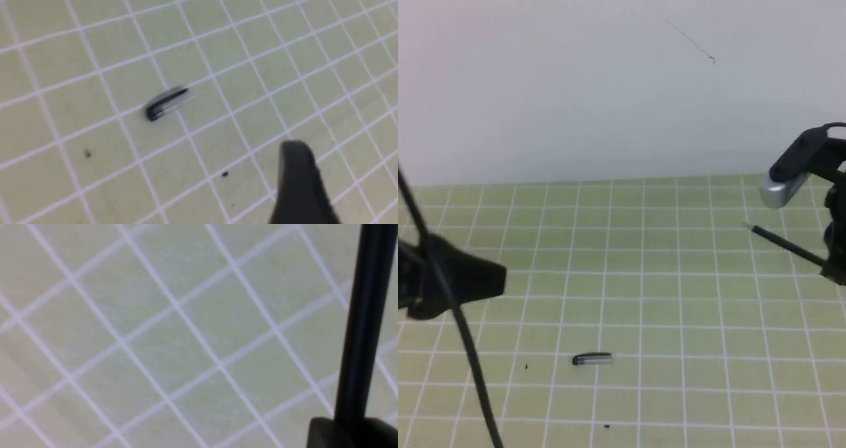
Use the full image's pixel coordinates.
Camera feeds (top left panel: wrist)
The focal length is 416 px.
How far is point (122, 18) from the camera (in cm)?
37.5
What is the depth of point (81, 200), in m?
0.301
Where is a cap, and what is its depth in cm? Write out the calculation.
Location: (166, 104)
Opposite edges: (162, 92), (171, 111)
Size in the image = √((171 - 162)² + (111 - 92)²) = 21 px
Physical size ≈ 1.8 cm
Distance from the camera = focal length × physical size / size in the image = 416 × 1.8 / 21 = 35.7 cm
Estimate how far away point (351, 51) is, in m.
0.491
